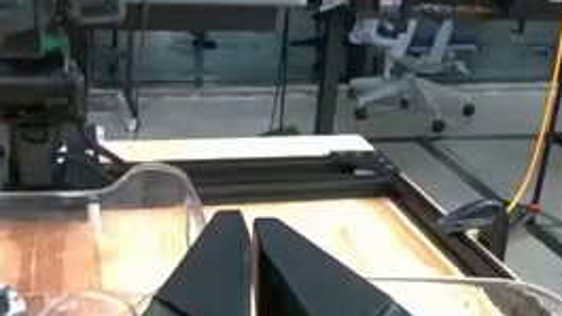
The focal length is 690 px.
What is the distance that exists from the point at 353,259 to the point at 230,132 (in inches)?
103.16

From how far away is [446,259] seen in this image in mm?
635

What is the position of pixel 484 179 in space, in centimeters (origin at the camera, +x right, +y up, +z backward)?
(84.9, -8.5, -302.6)

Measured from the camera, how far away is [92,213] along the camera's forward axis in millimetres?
644

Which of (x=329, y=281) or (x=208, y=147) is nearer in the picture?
(x=329, y=281)

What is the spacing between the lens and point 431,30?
3.609 metres

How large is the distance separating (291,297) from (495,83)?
3949mm

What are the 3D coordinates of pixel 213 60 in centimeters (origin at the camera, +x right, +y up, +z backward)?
(-37.7, 53.5, -370.9)

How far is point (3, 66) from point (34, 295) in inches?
8.06

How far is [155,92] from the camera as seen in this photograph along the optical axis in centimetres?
365.5

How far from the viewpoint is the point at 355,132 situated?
3.387 meters

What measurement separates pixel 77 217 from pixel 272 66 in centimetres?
316.3

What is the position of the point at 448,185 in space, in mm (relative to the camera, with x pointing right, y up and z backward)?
(675, -108, -2915)

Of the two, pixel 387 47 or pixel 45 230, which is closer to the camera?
pixel 45 230

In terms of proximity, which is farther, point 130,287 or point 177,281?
point 130,287

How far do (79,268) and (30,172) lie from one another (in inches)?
4.98

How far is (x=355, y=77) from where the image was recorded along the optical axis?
3.677 metres

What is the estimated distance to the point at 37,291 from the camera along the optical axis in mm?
525

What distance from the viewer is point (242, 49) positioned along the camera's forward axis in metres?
3.696

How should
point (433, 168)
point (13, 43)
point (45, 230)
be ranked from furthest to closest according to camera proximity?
point (433, 168) → point (45, 230) → point (13, 43)

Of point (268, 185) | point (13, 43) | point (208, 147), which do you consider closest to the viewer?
point (13, 43)

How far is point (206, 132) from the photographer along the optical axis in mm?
3190

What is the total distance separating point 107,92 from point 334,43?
1.355 metres
